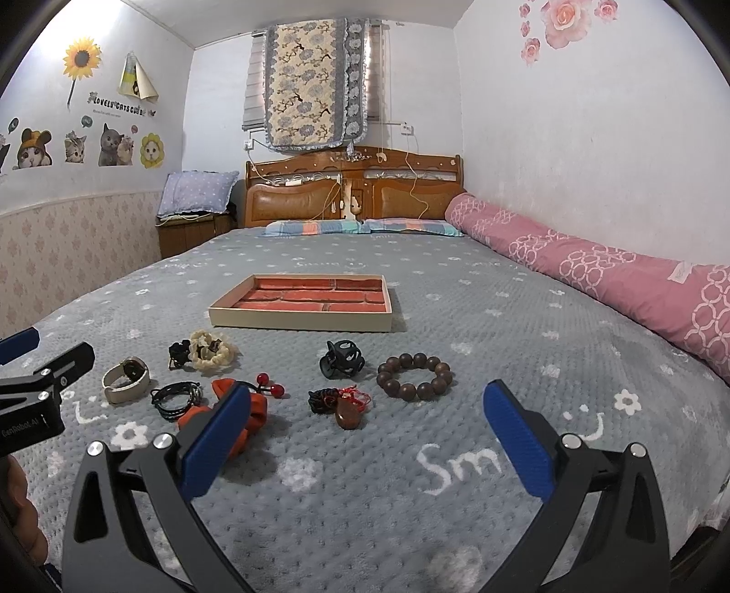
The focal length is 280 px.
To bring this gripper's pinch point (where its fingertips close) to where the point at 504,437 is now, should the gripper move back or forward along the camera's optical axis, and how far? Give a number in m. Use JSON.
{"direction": "back", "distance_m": 0.041}

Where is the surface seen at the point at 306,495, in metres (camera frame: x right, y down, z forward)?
(-0.046, 0.152, 0.177)

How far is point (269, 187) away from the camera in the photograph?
6.751 feet

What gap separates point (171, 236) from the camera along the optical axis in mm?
1830

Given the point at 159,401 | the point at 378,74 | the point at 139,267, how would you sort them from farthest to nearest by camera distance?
1. the point at 378,74
2. the point at 139,267
3. the point at 159,401

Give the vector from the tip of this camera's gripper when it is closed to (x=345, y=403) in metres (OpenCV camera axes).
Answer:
(-0.022, 0.070, 0.146)

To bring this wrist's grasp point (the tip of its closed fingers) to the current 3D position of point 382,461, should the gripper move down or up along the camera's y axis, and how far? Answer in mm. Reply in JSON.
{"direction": "down", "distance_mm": 103}

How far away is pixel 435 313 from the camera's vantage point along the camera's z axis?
0.537 m

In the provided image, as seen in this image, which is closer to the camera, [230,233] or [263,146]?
[230,233]

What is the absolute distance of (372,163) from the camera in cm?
208.0

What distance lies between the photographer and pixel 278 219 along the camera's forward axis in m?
2.039

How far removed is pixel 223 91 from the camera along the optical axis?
70.97 inches

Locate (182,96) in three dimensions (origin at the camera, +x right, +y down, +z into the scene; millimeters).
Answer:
(-1737, -1917, 1694)

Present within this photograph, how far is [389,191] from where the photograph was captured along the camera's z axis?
2.057m

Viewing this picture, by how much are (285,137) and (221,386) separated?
2.223m

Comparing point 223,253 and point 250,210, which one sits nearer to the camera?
point 223,253

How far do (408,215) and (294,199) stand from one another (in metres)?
0.883

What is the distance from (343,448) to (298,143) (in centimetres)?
226.0

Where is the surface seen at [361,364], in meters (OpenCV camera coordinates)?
(-0.007, 0.083, 0.354)

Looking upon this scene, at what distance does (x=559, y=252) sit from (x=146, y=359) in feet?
3.761

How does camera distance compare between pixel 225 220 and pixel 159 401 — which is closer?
pixel 159 401

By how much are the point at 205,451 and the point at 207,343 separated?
13.73 inches

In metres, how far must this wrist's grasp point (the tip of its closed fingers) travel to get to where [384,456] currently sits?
0.138

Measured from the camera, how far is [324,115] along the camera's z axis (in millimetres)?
1905

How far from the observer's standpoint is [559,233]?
987 millimetres

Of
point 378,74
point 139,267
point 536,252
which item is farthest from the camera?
point 378,74

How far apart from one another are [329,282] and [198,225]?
1717mm
